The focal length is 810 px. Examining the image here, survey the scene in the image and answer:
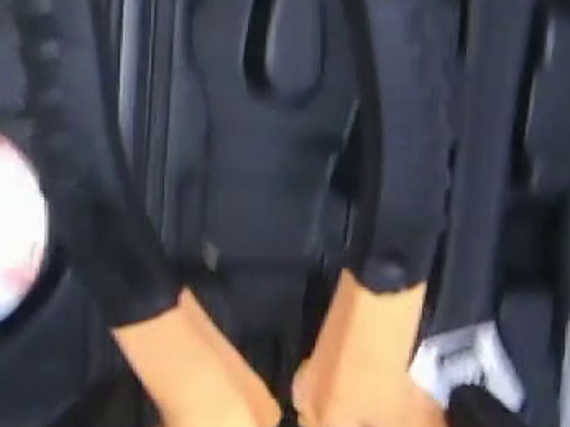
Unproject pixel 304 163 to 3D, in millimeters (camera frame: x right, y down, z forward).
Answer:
(6, -15, 248)

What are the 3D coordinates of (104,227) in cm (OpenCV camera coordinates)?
(-2.3, 0.2, 10.1)

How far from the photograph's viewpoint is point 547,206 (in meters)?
0.27

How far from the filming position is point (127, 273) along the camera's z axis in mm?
103

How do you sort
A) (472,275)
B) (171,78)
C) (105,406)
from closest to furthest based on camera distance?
(105,406) → (171,78) → (472,275)

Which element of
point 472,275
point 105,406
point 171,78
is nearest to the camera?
point 105,406

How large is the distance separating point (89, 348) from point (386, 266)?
131 mm

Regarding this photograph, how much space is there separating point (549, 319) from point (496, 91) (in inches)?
3.13

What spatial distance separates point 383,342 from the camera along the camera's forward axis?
0.355 ft

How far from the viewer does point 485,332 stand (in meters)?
0.26

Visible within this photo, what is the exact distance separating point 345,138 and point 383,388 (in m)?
0.15

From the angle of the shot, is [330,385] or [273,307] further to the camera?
[273,307]

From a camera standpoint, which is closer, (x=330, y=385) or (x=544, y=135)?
(x=330, y=385)

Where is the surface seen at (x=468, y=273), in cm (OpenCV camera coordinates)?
(5.8, 1.9, 25.6)

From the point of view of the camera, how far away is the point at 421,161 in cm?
10.5

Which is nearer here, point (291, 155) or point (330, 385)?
point (330, 385)

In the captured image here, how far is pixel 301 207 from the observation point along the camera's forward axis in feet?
0.81

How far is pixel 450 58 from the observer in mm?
247

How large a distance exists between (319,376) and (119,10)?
0.13 m

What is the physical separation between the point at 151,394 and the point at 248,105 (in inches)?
5.60

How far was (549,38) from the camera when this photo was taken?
10.17 inches

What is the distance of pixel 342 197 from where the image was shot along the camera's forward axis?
0.25 meters
